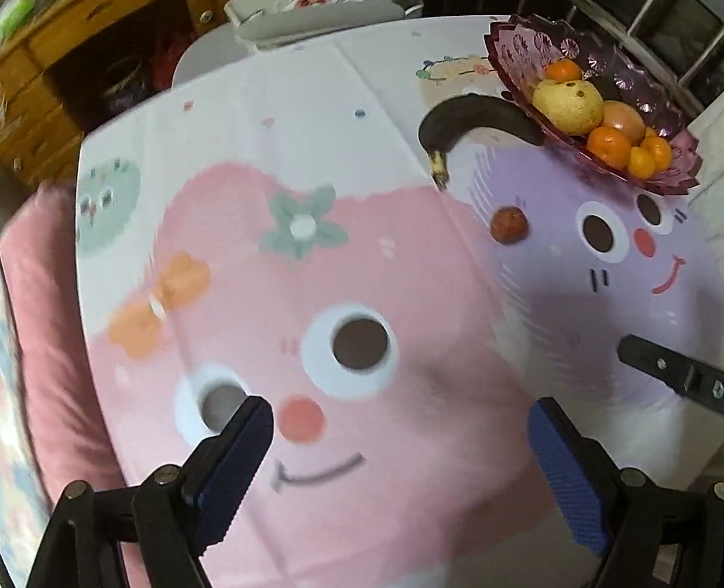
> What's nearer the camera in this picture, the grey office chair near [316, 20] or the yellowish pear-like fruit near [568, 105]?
yellowish pear-like fruit
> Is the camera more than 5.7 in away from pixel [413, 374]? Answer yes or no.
yes
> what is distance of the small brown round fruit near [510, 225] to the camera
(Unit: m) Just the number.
0.263
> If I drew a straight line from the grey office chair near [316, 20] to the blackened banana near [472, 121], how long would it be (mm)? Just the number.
250
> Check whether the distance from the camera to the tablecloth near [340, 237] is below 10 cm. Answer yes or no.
no
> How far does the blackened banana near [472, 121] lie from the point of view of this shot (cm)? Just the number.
30.9
